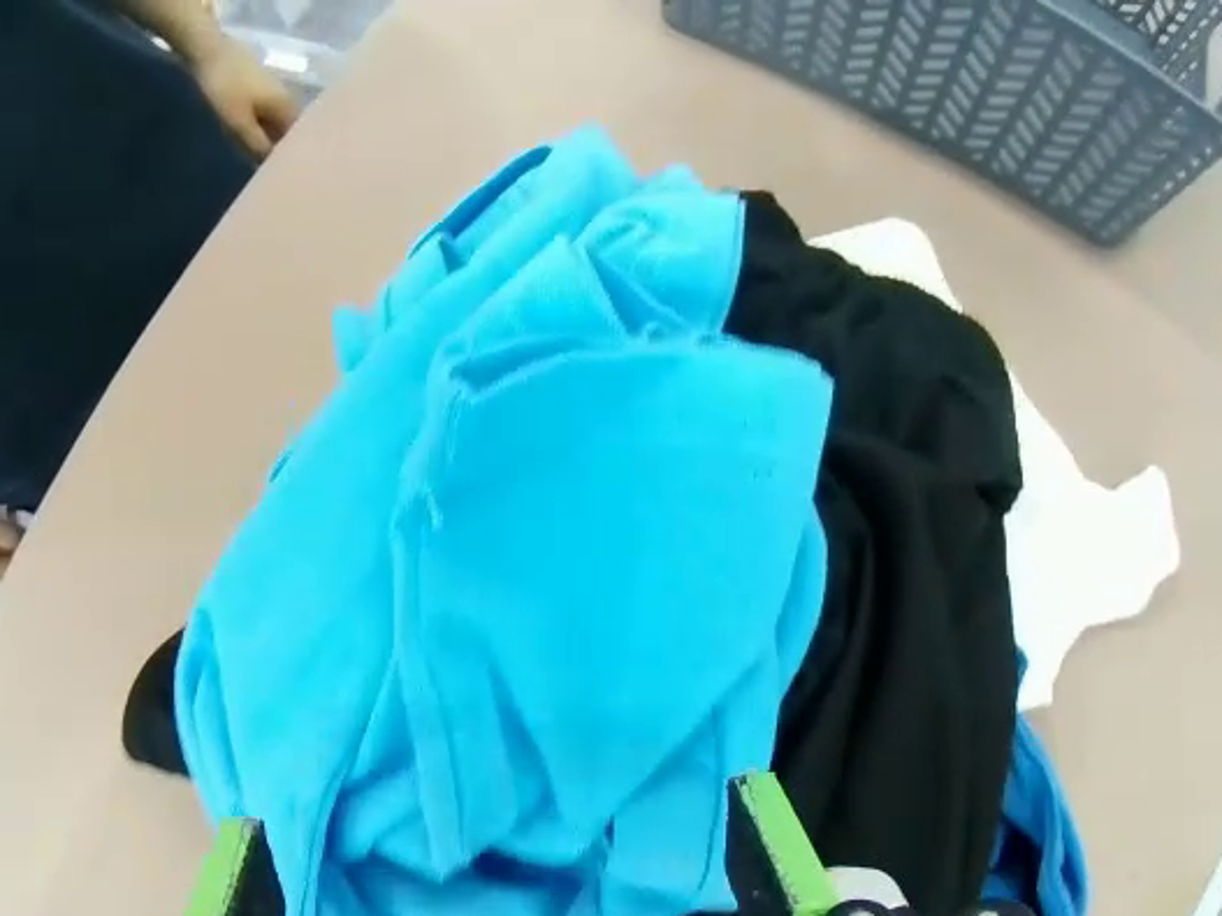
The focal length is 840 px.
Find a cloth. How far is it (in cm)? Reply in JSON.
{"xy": [483, 701], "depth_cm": 17.8}
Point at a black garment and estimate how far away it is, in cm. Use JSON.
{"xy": [3, 175], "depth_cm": 37.3}
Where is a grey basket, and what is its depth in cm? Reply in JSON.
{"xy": [1090, 105], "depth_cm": 25.6}
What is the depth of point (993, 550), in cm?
22.8
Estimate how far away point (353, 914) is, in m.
0.189
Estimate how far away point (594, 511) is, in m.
0.177
